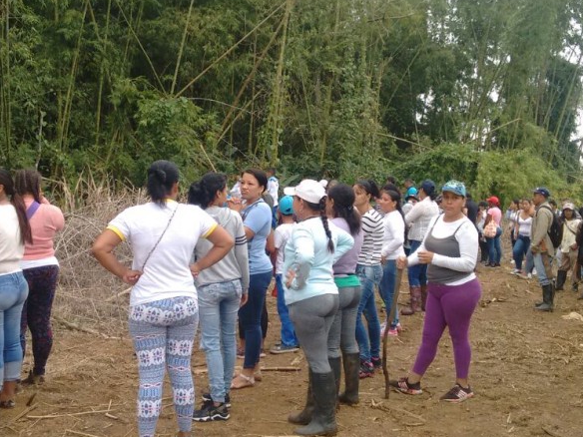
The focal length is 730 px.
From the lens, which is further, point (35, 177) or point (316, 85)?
point (316, 85)

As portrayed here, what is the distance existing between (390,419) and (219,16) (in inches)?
354

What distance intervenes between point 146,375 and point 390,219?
9.78 feet

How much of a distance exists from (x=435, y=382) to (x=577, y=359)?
1.57m

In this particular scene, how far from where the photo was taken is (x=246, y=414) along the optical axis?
178 inches

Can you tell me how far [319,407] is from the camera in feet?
13.5

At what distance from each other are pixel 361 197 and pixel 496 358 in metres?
1.99

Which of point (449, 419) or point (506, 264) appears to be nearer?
point (449, 419)

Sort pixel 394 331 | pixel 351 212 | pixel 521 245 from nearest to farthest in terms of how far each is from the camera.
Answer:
pixel 351 212
pixel 394 331
pixel 521 245

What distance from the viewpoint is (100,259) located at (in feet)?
11.3

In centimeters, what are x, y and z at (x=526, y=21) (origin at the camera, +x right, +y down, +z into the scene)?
(533, -447, 1649)

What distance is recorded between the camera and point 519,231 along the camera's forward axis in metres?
11.4

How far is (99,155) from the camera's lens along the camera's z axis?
11277 millimetres

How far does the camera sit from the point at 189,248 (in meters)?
3.58

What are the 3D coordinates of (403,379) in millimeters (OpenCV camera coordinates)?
(784, 1124, 5147)

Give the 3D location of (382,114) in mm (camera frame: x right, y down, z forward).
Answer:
(2339, -2672, 18692)

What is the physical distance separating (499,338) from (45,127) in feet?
23.0

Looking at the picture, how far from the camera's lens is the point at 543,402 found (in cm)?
502

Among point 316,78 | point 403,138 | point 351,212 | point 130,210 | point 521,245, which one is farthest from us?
point 403,138

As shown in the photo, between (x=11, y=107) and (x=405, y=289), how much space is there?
5675 mm

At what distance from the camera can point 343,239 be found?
418 centimetres

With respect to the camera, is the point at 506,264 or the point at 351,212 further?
the point at 506,264

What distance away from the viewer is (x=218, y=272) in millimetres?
4277
